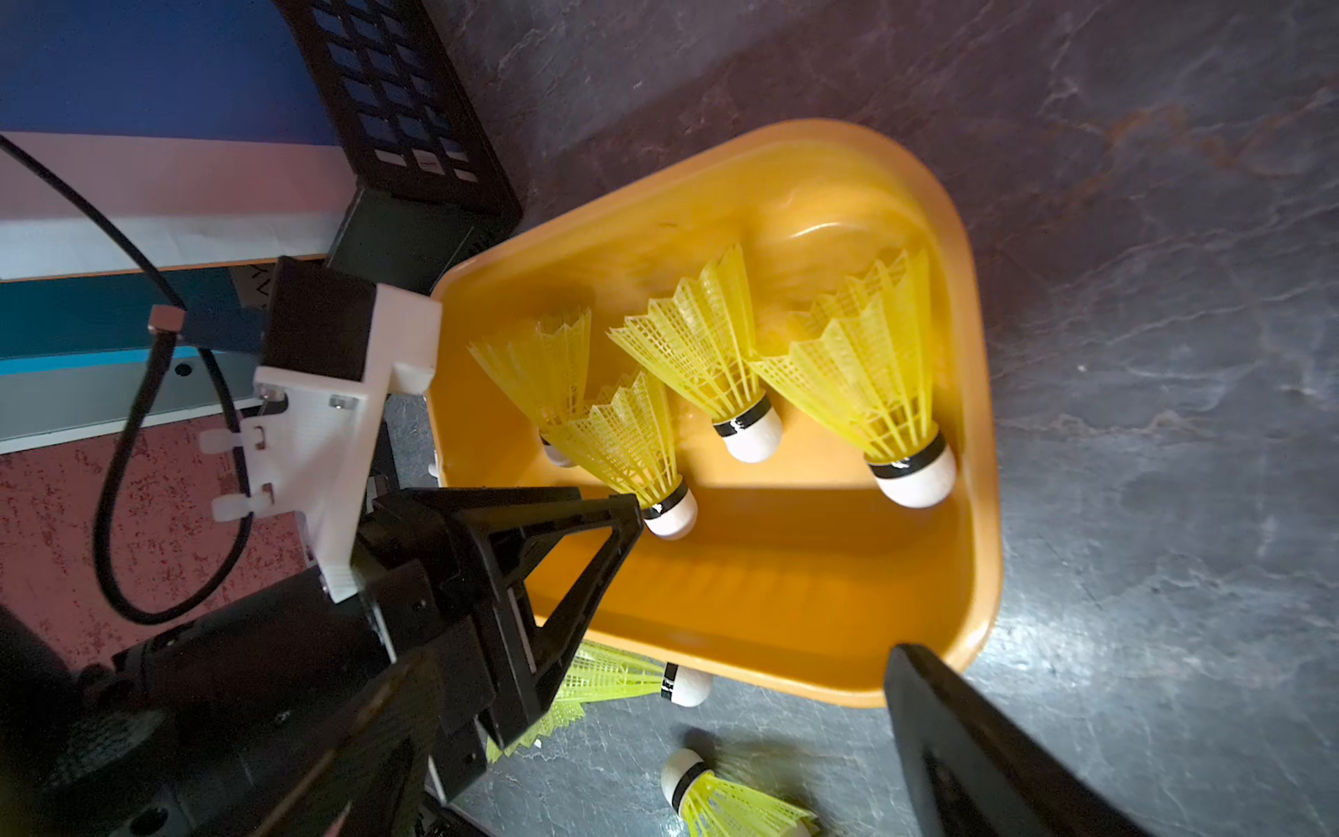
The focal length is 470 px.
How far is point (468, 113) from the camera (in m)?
0.284
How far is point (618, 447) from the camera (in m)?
0.210
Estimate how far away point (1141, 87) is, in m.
0.136
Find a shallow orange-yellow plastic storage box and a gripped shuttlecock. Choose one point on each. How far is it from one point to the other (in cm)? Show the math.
Shallow orange-yellow plastic storage box: pixel (811, 573), depth: about 20.5 cm
Gripped shuttlecock: pixel (690, 338), depth: about 17.3 cm
Difference in the image plane: about 10.6 cm
Depth difference = 20.5 - 17.3 = 3.2 cm
Distance = sqrt(difference in the image plane^2 + depth difference^2) = sqrt(10.6^2 + 3.2^2) = 11.1 cm
